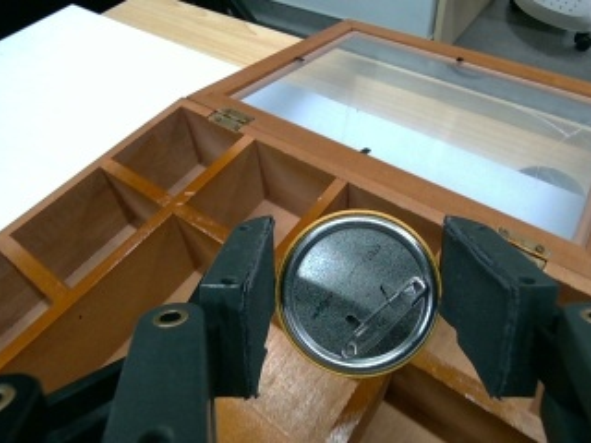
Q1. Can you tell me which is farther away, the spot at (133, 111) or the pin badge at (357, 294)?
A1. The spot at (133, 111)

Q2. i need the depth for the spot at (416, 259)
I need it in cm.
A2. About 9.2 centimeters

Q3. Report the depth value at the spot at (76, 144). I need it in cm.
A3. About 33.6 centimeters

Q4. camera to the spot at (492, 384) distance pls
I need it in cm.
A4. About 7.3 centimeters

